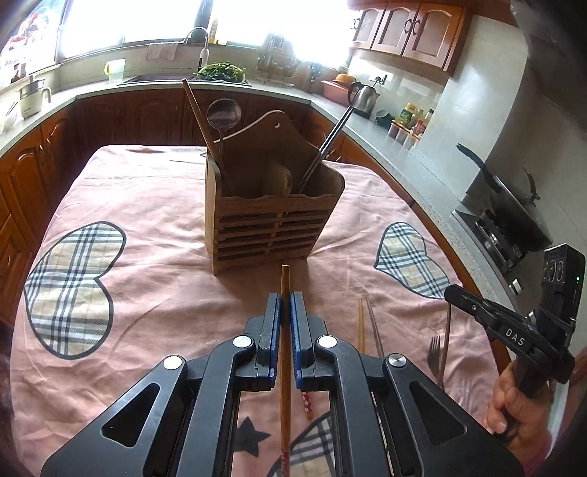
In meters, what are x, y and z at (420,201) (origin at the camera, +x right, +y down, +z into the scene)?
(0.383, -0.107, 0.537)

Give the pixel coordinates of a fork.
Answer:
(435,352)

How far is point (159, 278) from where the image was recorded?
9.48 inches

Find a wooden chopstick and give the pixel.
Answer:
(285, 283)

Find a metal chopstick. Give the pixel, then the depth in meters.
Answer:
[375, 330], 0.269 meters

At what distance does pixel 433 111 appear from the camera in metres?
0.88

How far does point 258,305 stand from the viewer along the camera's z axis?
25.8 centimetres

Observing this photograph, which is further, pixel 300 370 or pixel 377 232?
pixel 377 232

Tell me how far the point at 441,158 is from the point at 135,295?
3.459 ft

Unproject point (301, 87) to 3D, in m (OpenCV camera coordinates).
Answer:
(0.137, -1.117, 1.372)

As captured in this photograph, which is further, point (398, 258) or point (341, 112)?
point (341, 112)

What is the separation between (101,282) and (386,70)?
186.7 centimetres

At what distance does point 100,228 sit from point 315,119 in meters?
1.14

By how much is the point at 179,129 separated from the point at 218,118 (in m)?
1.15

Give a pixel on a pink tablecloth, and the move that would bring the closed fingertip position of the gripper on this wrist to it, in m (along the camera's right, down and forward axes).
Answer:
[158,294], offset (-0.141, 0.026, 0.095)

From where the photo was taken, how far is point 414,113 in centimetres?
99.4

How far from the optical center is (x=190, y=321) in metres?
0.22

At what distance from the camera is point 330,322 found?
0.26 metres

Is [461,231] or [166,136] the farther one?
[166,136]

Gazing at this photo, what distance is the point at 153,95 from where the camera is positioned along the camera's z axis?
0.87m

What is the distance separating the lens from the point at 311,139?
114.3 cm

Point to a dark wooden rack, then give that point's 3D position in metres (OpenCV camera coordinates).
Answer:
(272, 228), at (-0.012, -0.014, 0.252)
